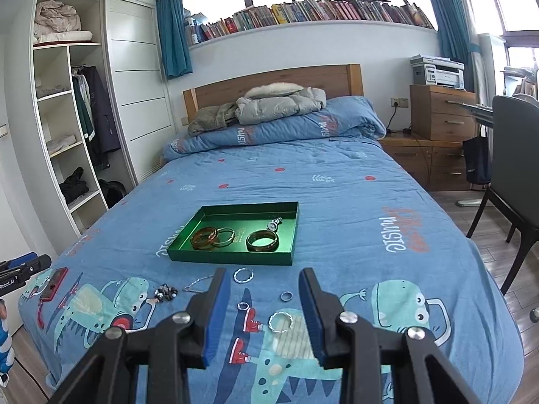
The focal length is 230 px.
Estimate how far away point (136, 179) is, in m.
1.626
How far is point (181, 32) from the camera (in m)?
1.558
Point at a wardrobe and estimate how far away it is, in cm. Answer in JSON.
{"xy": [134, 84], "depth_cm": 148.5}
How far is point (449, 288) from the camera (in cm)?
30.9
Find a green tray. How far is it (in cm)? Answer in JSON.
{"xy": [245, 218], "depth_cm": 66.0}
